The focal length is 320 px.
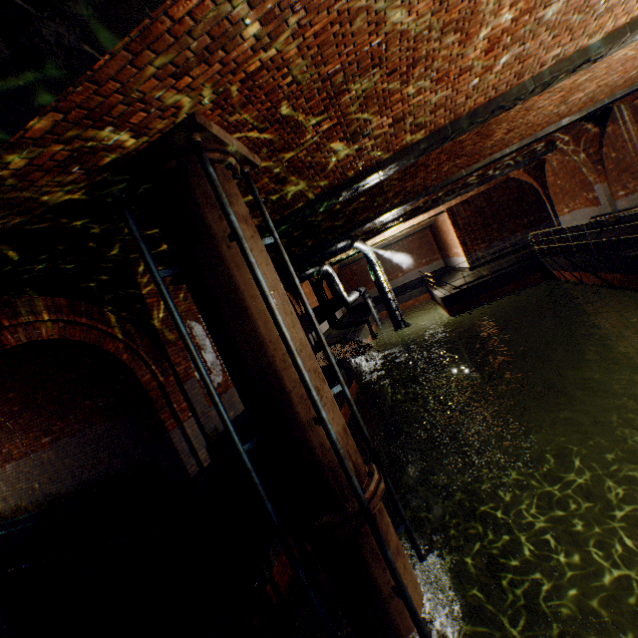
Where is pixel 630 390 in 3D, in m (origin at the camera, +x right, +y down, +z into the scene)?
(11.01, 2.52, 11.27)

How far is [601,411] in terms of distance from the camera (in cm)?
1134

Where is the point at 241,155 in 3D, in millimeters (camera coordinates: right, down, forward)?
(-912, -1937, 3768)

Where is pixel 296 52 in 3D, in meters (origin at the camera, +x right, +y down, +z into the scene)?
(-0.19, -2.29, 2.74)

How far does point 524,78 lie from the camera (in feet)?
15.6

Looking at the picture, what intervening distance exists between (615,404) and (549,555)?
653 centimetres

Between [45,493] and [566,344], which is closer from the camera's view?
[45,493]

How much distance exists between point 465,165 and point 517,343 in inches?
455

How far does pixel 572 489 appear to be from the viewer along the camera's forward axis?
927cm

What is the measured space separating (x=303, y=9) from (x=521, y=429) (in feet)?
48.8

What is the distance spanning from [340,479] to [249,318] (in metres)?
2.04

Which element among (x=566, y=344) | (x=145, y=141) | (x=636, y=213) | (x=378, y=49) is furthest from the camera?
(x=566, y=344)

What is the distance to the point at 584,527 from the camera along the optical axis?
320 inches

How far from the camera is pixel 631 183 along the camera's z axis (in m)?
11.7

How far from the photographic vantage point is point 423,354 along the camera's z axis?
26375mm

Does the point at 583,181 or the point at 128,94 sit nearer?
the point at 128,94

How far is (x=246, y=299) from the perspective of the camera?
3377 millimetres

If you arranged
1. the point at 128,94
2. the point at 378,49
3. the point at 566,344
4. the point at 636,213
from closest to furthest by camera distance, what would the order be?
1. the point at 128,94
2. the point at 378,49
3. the point at 636,213
4. the point at 566,344

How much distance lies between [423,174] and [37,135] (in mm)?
8782

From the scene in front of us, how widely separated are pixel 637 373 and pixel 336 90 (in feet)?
47.8

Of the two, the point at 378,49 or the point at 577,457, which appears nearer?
the point at 378,49

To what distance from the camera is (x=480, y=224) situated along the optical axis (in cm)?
1853

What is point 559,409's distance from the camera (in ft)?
41.7
